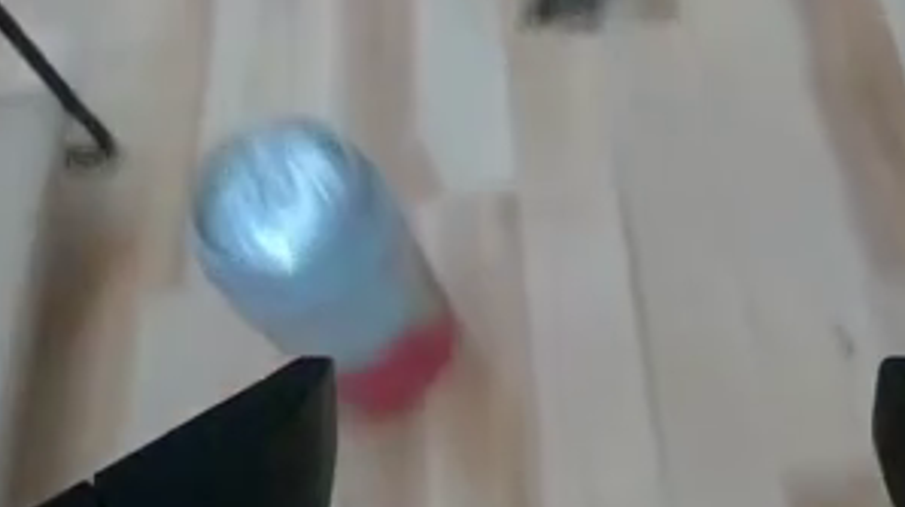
| true width of the pink can at (311, 253) | 0.06 metres |
| the pink can at (311, 253) depth from viewpoint | 0.31 metres |
